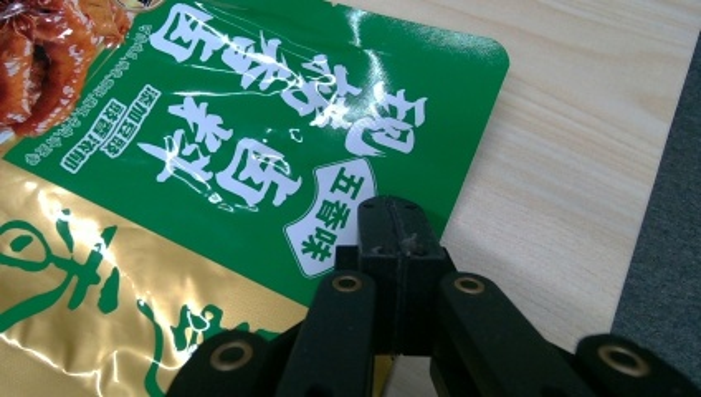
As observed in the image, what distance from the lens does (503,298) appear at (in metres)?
0.07

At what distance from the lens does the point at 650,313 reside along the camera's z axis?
753 mm

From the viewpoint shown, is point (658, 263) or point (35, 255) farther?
point (658, 263)

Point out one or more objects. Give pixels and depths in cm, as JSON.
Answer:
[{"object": "green snack pouch", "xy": [248, 124], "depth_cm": 13.7}]

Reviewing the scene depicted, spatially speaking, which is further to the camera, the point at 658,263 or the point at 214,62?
the point at 658,263

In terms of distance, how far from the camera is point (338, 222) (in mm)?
126

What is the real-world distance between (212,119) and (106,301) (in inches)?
2.84

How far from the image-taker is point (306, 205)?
12.8cm

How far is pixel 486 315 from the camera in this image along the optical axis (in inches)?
2.44

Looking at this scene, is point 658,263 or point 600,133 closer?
point 600,133

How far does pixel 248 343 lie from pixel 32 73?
0.15 m

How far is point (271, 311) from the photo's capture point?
0.380 feet

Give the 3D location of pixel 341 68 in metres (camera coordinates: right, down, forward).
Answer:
(-0.003, -0.052, 0.144)

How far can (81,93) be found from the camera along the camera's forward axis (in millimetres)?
139

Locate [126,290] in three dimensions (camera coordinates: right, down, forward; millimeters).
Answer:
(-73, 30, 116)

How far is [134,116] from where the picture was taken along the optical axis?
0.14 metres

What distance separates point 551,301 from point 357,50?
0.388 feet

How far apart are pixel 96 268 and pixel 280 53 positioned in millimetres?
103
